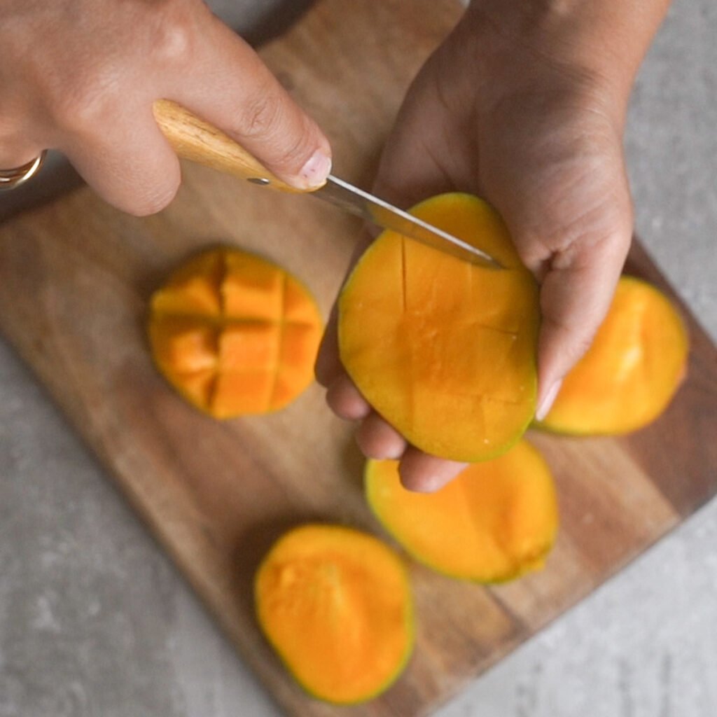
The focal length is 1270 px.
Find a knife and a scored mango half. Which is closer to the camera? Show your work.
Knife: pixel (333, 191), depth: about 44.4 cm
Scored mango half: pixel (234, 333), depth: about 56.8 cm
Compare the depths: 44.4 < 56.8
Closer: knife
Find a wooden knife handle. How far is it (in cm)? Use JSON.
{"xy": [211, 145], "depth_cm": 40.3}
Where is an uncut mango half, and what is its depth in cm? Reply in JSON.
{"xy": [444, 335], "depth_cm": 50.7}
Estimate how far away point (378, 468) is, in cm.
57.2
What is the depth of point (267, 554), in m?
0.571
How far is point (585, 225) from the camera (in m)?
0.499
